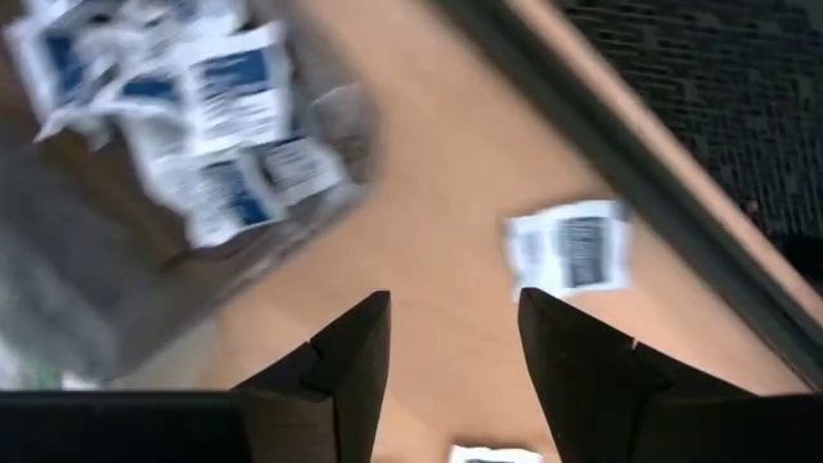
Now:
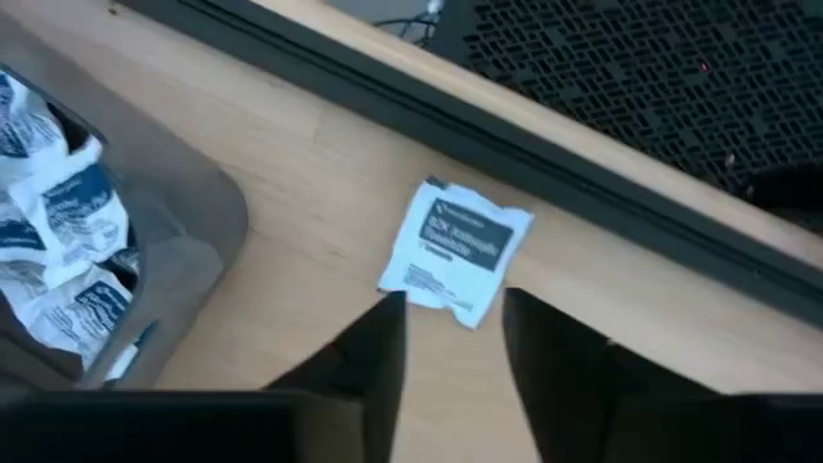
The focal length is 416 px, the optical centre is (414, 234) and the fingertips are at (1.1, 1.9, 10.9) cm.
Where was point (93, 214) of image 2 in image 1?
[251, 96]
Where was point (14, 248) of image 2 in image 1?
[161, 105]
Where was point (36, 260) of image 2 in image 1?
[175, 121]
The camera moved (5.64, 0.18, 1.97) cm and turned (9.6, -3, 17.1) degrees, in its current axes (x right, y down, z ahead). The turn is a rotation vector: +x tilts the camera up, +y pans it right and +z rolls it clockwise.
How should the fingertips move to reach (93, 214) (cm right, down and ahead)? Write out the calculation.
Match in image 1: (251, 96)
Lens distortion: small
Corrected for the turn = (251, 96) rotated by (-9.6, 3, -17.1) degrees = (258, 218)
Disparity in x = 258 - 93 = 165 px
Pixels from centre = 258 - 414 = -156 px
Depth = (focal length * move right - pixels from centre * move ahead) / disparity = (416 * 5.64 - (-156) * 1.97) / 165 = (2346.24 - (-307.32)) / 165 = 2653.56 / 165 = 16.1 cm
Right of the camera: about -12.6 cm
Down from the camera: about -0.8 cm
Offset = (right, down, depth) - fingertips = (-12.6, -0.8, 16.1) - (1.1, 1.9, 10.9) = (-13.7, -2.7, 5.2) cm
Would the fingertips close on that exact spot? no
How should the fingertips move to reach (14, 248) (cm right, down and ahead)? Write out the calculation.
Match in image 1: (161, 105)
Lens distortion: small
Corrected for the turn = (161, 105) rotated by (-9.6, 3, -17.1) degrees = (180, 252)
Disparity in x = 180 - 14 = 166 px
Pixels from centre = 180 - 414 = -234 px
Depth = (focal length * move right - pixels from centre * move ahead) / disparity = (416 * 5.64 - (-234) * 1.97) / 166 = (2346.24 - (-460.98)) / 166 = 2807.22 / 166 = 16.9 cm
Right of the camera: about -16.5 cm
Down from the camera: about 0.6 cm
Offset = (right, down, depth) - fingertips = (-16.5, 0.6, 16.9) - (1.1, 1.9, 10.9) = (-17.6, -1.3, 6.0) cm
Would the fingertips close on that exact spot? no
